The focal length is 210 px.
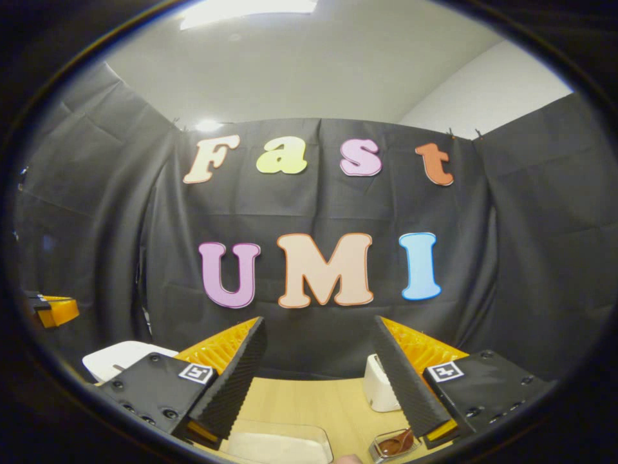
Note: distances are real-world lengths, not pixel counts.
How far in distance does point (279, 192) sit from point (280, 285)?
0.415 meters

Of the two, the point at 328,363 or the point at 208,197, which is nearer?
the point at 328,363

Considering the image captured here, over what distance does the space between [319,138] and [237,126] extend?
427 mm

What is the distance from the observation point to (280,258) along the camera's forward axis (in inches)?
30.22

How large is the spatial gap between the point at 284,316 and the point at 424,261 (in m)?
0.611

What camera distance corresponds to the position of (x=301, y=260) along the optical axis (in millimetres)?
764

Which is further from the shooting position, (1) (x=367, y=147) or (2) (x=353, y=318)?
(1) (x=367, y=147)

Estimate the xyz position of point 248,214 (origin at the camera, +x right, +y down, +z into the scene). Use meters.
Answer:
(-0.240, -0.079, 0.788)

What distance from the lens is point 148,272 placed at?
2.302ft

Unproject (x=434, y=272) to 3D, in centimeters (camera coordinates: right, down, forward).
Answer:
(52.1, 19.3, 73.3)

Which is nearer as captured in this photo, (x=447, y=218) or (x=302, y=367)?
(x=302, y=367)

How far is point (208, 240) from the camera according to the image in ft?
2.470

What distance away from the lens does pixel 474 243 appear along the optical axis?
2.401 feet

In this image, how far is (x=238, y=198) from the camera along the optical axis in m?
0.798

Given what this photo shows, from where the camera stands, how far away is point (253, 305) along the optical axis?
2.403 ft

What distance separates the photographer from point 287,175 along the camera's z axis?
2.761 feet

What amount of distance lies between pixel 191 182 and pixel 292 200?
0.482 m

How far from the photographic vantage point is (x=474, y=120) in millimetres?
999

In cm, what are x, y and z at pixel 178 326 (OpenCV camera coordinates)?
(-57.6, 45.4, 67.5)

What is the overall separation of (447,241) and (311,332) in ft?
2.376

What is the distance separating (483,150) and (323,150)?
1052 millimetres
